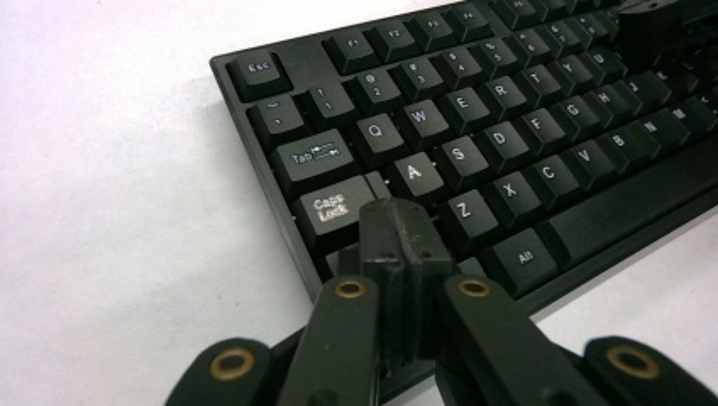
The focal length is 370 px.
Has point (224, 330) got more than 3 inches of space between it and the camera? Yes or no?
yes

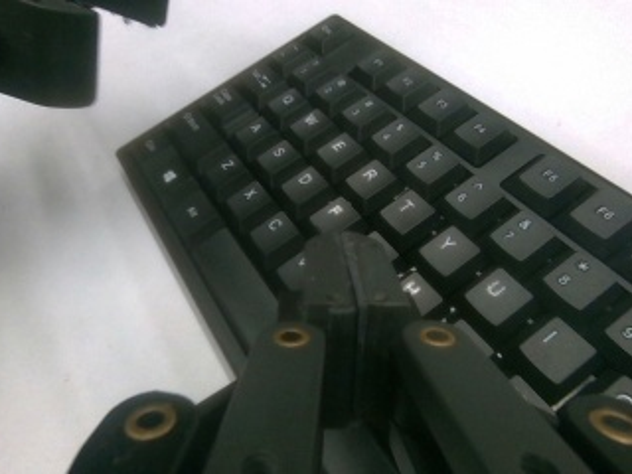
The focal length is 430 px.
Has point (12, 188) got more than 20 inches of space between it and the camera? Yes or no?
no

